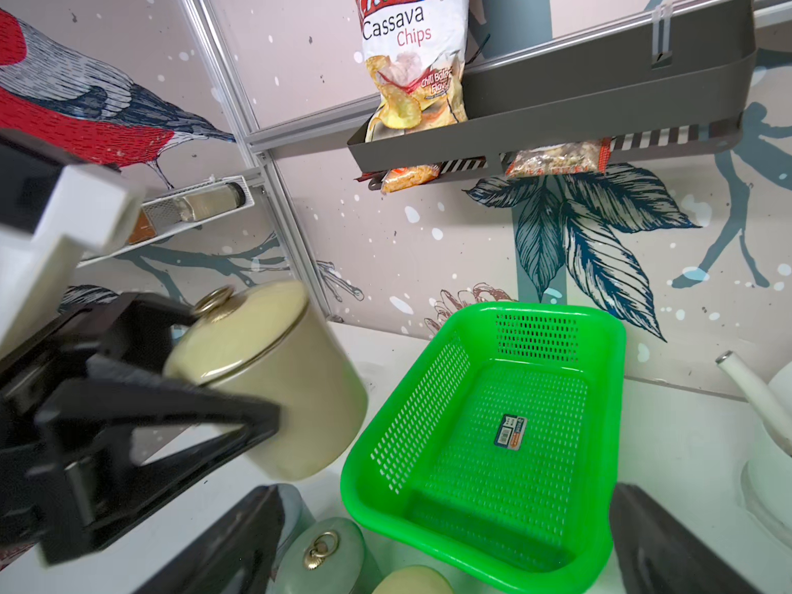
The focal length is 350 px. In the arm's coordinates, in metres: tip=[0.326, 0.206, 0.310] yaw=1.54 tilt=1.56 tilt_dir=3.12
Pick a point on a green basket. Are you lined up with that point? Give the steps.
Green basket: at (481, 555)
Going straight down, the gripper lands: below the picture
Error right in the picture ~ -0.004 m
Error up in the picture ~ 0.099 m
Picture right, in the arm's axes = (cos(yaw), sin(yaw)) = (cos(1.54), sin(1.54)) = (0.031, 1.000)
Picture up, in the arm's axes = (-sin(yaw), cos(yaw)) = (-1.000, 0.031)
Move = error right * picture right + error up * picture up = -0.004 * (0.031, 1.000) + 0.099 * (-1.000, 0.031) = (-0.099, -0.001) m
Target = tip + move = (0.326, 0.206) + (-0.099, -0.001) = (0.227, 0.205) m
Distance to move = sqrt((-0.099)**2 + (-0.001)**2) = 0.099 m
Lined up (within 0.02 m)? 0.099 >= 0.02, so no
